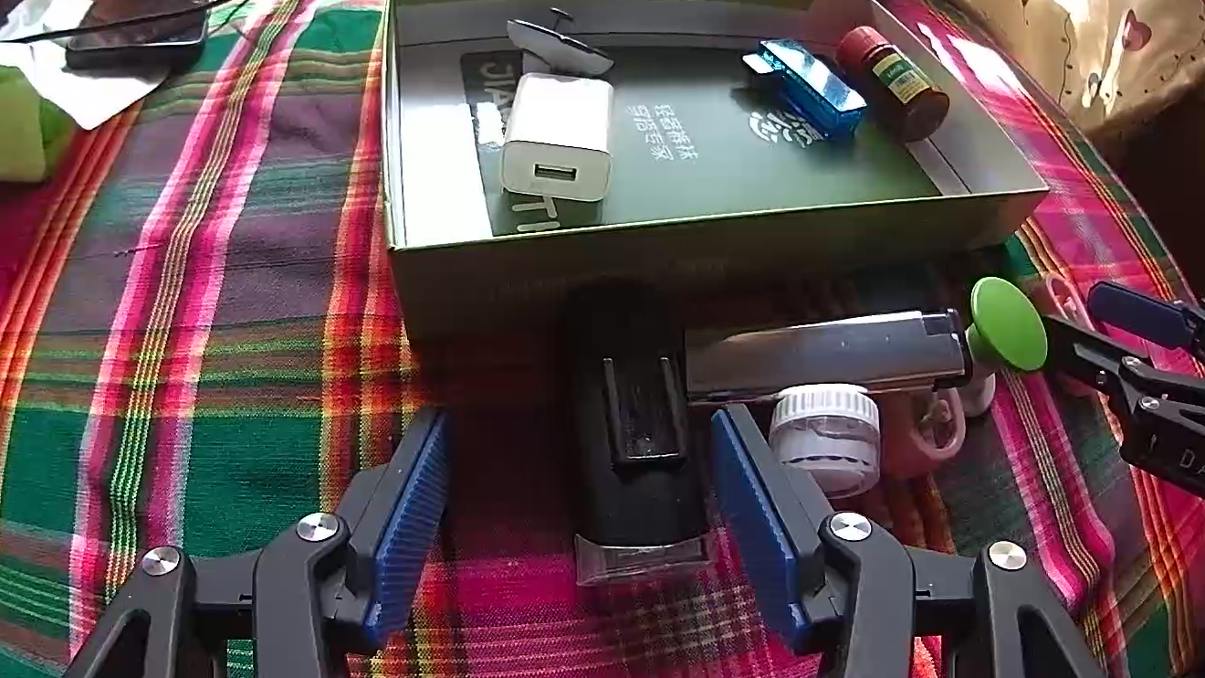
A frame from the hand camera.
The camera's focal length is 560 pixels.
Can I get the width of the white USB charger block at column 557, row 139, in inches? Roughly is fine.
1 in.
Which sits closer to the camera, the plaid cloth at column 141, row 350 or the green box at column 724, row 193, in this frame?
The plaid cloth.
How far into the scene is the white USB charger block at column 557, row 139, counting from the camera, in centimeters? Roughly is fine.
16 cm.
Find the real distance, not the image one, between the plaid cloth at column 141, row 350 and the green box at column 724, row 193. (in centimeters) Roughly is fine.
19 cm.
